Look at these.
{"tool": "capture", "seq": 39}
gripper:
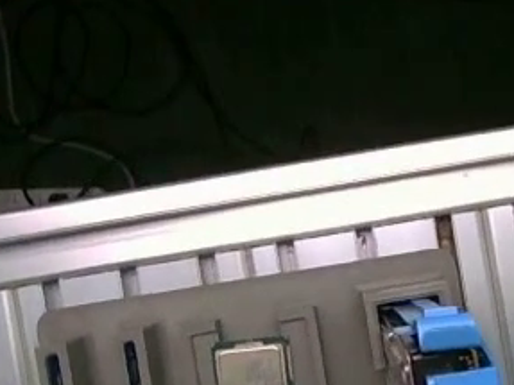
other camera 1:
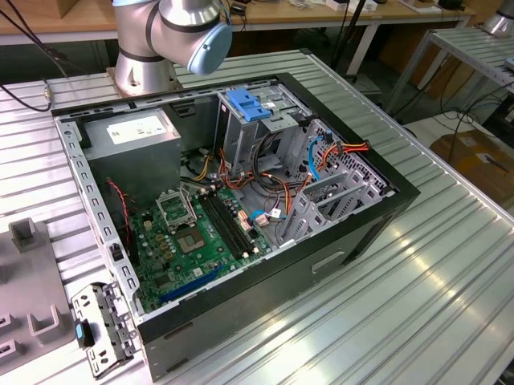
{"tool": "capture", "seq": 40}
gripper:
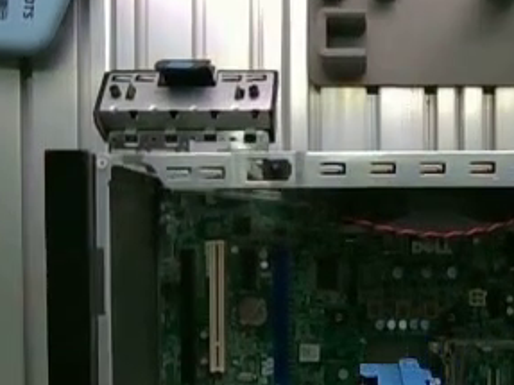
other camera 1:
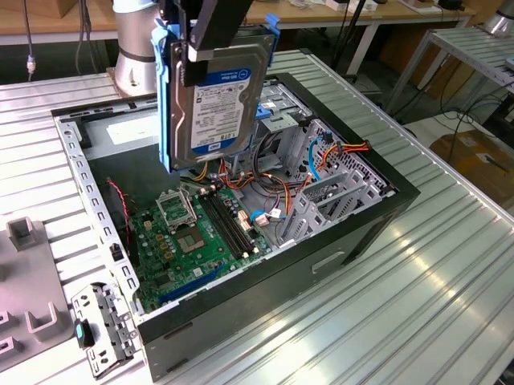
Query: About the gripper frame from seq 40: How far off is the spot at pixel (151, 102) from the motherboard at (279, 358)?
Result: roughly 0.19 m
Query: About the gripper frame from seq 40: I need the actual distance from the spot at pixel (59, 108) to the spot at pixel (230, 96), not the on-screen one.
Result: roughly 0.20 m
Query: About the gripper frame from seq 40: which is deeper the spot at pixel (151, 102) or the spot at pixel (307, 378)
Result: the spot at pixel (307, 378)
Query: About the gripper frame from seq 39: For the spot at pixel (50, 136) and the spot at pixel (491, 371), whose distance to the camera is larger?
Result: the spot at pixel (50, 136)
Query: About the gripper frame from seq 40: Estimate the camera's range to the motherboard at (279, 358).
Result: roughly 0.46 m
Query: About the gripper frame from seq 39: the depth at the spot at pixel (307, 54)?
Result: roughly 1.21 m
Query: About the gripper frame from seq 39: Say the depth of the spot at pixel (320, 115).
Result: roughly 1.20 m
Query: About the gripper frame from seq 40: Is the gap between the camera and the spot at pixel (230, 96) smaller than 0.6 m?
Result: yes
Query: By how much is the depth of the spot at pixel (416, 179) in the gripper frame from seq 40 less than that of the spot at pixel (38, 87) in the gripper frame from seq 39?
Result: 0.97 m
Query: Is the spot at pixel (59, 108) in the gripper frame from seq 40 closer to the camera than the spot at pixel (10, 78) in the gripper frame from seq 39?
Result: yes
